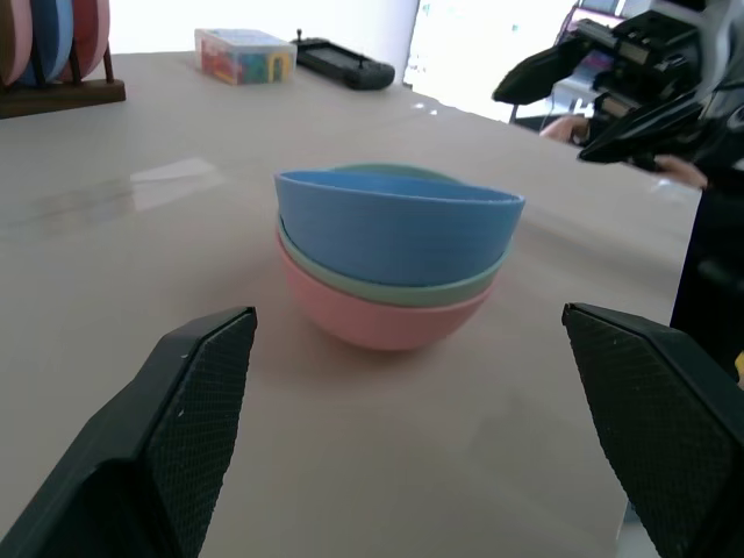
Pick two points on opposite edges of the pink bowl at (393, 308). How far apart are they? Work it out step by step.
Real span ≈ 9.5 cm
Edge pixels: (289, 286), (462, 323)
Span in the image = √((462 − 289)² + (323 − 286)²) = 177 px
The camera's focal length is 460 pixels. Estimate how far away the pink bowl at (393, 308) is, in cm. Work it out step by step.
Depth = focal length × real span ÷ span in the image = 460 × 9.5 ÷ 177 = 24.7 cm
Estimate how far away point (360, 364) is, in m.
0.27
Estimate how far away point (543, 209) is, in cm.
49.5
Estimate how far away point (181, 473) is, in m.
0.07
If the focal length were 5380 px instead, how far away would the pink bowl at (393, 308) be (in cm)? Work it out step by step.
Depth = focal length × real span ÷ span in the image = 5380 × 9.5 ÷ 177 = 288.8 cm
